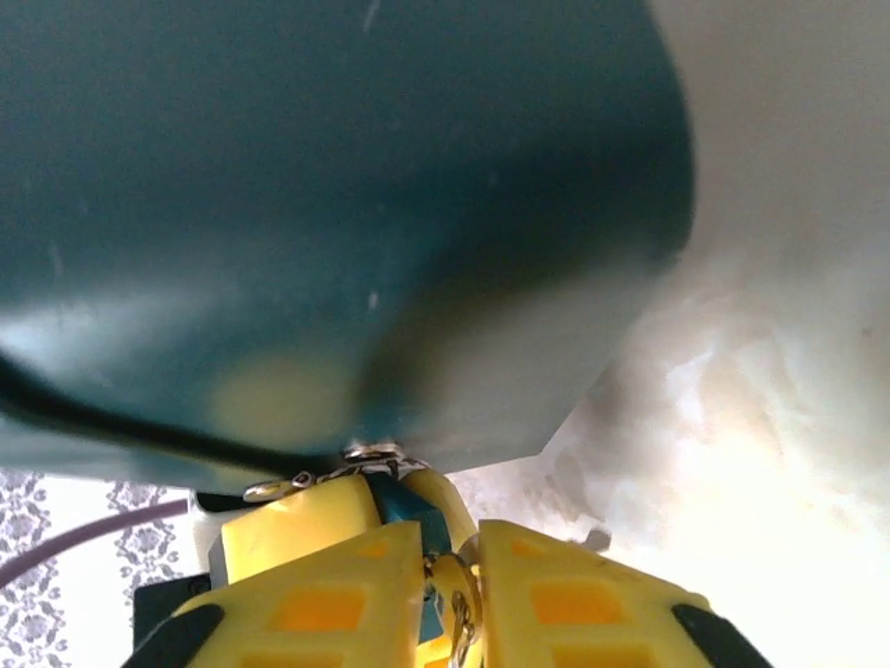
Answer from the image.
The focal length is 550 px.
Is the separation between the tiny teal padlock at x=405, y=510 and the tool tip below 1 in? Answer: yep
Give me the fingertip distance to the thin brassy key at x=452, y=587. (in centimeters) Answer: 0.8
